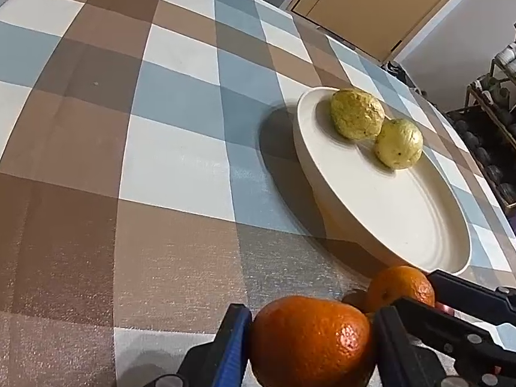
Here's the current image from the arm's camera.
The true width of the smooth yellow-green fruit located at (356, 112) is 4.6 centimetres.
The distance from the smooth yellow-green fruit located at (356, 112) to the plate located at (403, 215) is 9.7 centimetres.
